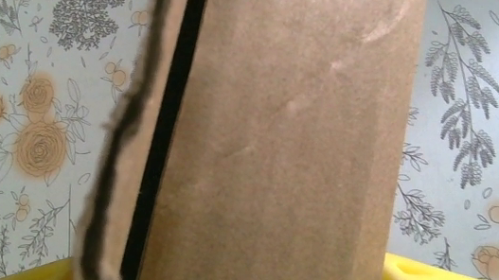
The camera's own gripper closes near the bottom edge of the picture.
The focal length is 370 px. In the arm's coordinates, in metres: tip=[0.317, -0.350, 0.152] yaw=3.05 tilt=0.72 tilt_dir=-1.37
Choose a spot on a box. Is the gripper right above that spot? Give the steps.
Box: at (292, 148)
Where the gripper would land: (225, 273)
Gap right in the picture ≈ 0.020 m
Gap up in the picture ≈ 0.027 m
Picture right, in the arm's axes = (cos(yaw), sin(yaw)) = (cos(3.05), sin(3.05)) = (-0.996, 0.091)
Picture up, in the arm's axes = (-sin(yaw), cos(yaw)) = (-0.091, -0.996)
Move = gap right · picture right + gap up · picture up = 0.020 · (-0.996, 0.091) + 0.027 · (-0.091, -0.996) = (-0.022, -0.025) m
Goal = tip + move = (0.317, -0.350) + (-0.022, -0.025) = (0.295, -0.375) m
Length of the move = √((-0.022)² + (-0.025)²) = 0.033 m
Lined up (within 0.02 m)? 0.033 ≥ 0.02, so no
